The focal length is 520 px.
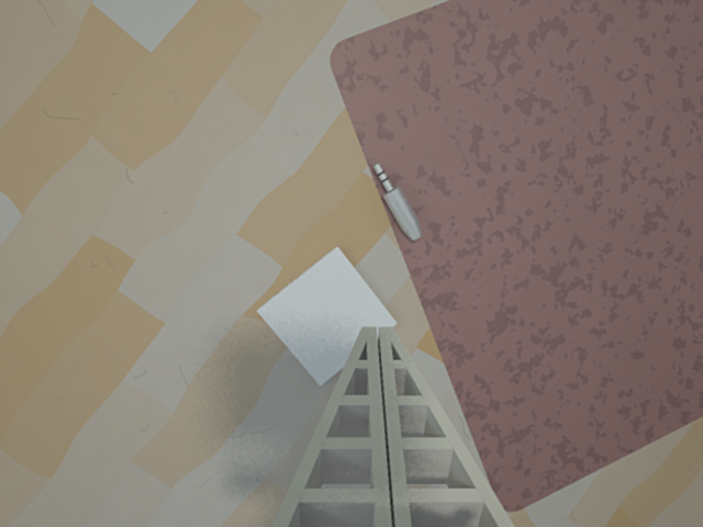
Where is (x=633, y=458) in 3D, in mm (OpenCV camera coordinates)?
(156, 108, 290)

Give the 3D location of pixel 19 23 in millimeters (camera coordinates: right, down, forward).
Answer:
(-134, -97, 211)

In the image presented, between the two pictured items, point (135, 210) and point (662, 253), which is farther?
point (662, 253)

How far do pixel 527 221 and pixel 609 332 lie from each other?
7.7 centimetres

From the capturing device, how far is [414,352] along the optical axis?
259 millimetres

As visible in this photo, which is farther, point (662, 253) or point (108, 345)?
point (662, 253)

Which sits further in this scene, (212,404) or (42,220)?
(212,404)

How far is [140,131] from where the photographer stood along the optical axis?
0.22 m

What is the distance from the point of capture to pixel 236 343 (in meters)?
0.24

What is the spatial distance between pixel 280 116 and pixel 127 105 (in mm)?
64

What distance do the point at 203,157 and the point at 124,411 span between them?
0.393 ft

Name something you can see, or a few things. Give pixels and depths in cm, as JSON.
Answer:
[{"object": "plug", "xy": [400, 206], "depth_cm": 23.9}, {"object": "tile", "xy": [324, 314], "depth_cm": 24.5}]

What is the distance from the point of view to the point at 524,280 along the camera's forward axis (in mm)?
264

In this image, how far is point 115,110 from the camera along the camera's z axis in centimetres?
22.1

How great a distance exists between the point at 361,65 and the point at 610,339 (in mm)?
190

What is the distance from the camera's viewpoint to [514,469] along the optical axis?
276 mm

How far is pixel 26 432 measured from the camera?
23.1cm

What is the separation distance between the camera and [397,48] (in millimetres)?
239
